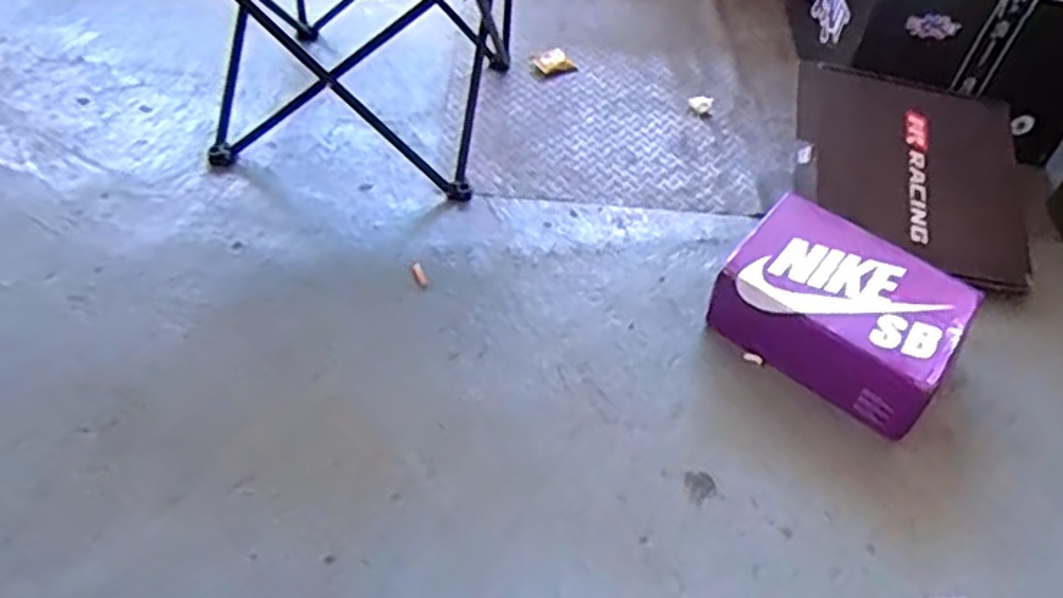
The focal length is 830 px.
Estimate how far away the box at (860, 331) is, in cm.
118.7
